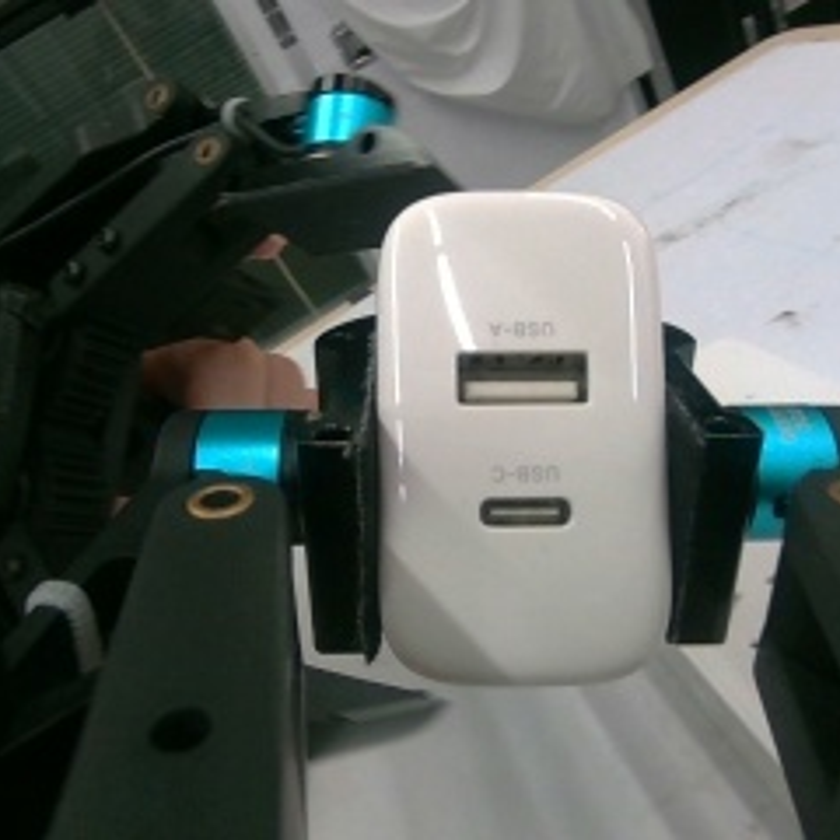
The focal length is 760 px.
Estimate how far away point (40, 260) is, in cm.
14.9
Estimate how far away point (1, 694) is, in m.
0.06
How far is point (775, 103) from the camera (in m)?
0.50
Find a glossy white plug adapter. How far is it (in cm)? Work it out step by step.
Position in the image: (516, 292)
Edge pixels: (523, 194), (523, 680)
Span in the image = 680 − 194 = 486 px
Actual span ≈ 5.9 cm
Distance from the camera = focal length × actual span / span in the image = 760 × 5.9 / 486 = 9.2 cm
